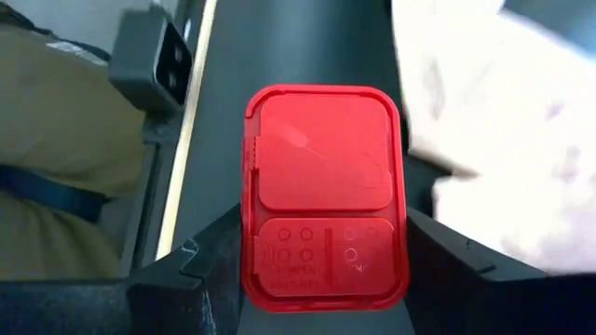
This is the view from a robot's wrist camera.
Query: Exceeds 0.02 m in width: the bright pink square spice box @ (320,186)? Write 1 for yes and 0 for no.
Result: 1
